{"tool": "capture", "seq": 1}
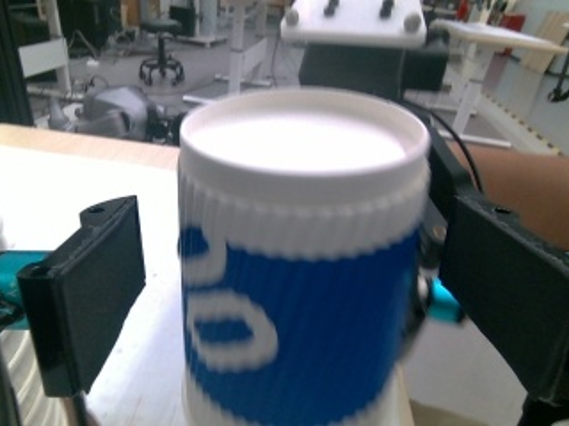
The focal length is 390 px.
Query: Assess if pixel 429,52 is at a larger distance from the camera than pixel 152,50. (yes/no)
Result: no
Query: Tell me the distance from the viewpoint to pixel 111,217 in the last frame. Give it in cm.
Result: 8.7 cm, roughly.
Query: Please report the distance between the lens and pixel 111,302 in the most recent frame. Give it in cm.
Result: Estimated at 8.2 cm.
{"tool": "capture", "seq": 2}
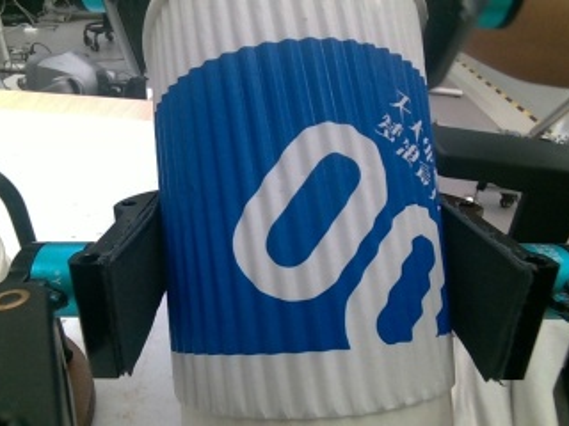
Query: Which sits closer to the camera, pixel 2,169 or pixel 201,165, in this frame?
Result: pixel 201,165
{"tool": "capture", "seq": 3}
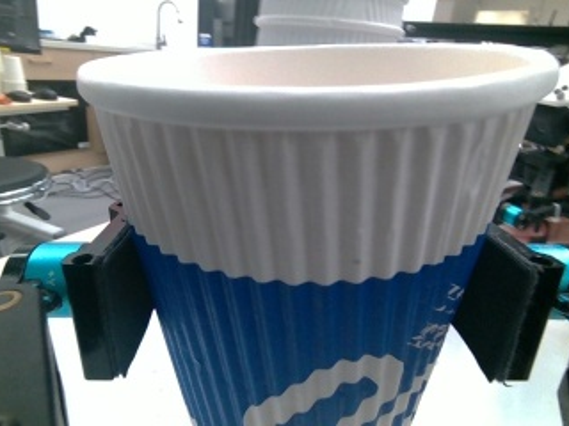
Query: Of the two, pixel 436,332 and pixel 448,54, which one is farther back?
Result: The farther one is pixel 448,54.
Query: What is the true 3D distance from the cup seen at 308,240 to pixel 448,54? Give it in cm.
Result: Straight line: 6.8 cm.
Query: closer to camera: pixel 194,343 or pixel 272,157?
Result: pixel 272,157
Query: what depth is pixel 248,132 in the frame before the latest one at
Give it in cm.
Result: Approximately 7.4 cm.
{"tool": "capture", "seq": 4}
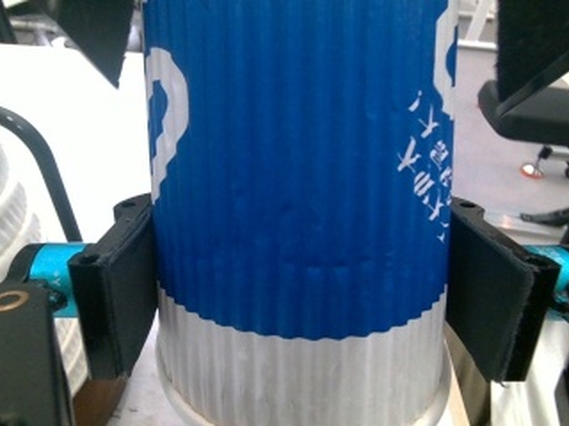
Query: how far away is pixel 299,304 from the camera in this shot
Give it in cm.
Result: I'd say 6.7 cm.
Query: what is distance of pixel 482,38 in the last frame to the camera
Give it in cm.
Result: Somewhere near 264.3 cm.
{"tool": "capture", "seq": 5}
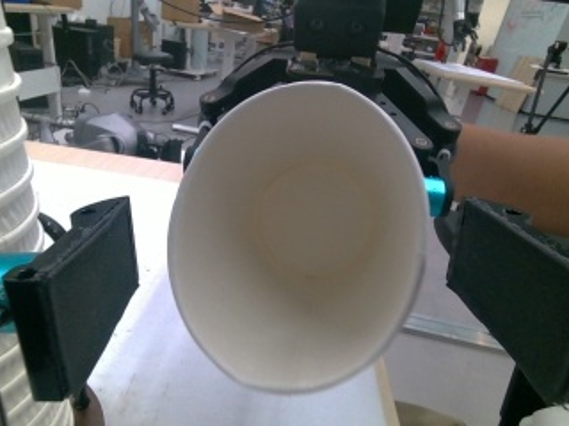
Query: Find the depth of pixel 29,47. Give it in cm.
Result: Estimated at 226.3 cm.
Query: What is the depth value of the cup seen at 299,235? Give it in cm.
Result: Somewhere near 15.8 cm.
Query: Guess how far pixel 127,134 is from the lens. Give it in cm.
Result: It's roughly 189.0 cm from the lens.
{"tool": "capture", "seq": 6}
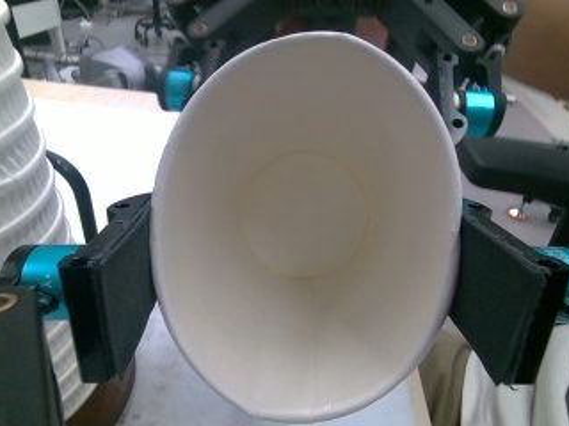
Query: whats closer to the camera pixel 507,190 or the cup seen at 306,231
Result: the cup seen at 306,231
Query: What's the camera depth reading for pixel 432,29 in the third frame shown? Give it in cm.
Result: Estimated at 107.7 cm.
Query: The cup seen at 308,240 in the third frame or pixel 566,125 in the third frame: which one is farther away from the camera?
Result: Pixel 566,125 in the third frame, I'd say.
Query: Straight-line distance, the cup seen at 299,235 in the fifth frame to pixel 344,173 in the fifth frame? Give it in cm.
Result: approx 3.2 cm
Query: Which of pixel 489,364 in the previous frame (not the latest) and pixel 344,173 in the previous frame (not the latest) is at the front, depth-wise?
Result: That's pixel 344,173 in the previous frame (not the latest).
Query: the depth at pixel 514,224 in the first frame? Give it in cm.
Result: Estimated at 8.6 cm.
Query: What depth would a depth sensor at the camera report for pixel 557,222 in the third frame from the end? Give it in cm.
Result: Depth: 119.5 cm.
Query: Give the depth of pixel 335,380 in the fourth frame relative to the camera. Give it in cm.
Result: It's about 7.0 cm away.
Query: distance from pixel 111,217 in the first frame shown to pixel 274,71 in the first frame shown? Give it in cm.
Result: 350.7 cm
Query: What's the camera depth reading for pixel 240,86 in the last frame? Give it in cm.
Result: The depth is 8.3 cm.
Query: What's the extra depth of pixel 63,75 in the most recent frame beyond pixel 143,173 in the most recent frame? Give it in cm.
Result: 169.3 cm farther.
